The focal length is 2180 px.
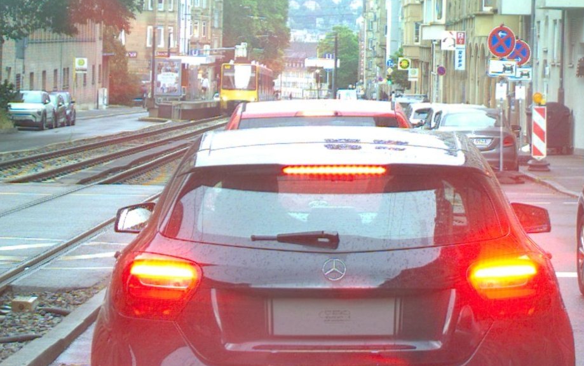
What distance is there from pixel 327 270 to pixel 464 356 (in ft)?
1.83

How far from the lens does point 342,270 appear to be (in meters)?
7.59

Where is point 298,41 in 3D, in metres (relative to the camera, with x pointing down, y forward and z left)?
(-0.49, 7.62, -0.02)

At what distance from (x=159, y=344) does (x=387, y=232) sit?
0.90m

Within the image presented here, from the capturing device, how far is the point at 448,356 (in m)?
7.56

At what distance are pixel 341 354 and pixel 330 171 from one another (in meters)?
0.64

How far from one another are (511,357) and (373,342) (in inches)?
19.3

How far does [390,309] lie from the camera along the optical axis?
298 inches

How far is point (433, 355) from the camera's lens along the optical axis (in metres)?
7.55

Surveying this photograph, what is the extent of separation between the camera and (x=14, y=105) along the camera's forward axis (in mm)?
78396

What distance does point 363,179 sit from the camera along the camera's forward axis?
7.78m

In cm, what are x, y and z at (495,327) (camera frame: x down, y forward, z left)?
(51, 769, -72)

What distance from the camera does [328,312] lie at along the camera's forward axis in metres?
7.57

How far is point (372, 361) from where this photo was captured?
24.8ft

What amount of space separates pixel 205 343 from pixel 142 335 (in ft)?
0.76

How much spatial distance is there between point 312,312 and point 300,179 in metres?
0.48

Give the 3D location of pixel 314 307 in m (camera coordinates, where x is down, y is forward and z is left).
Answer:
(0.43, 7.59, -0.08)

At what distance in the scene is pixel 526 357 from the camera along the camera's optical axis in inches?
298
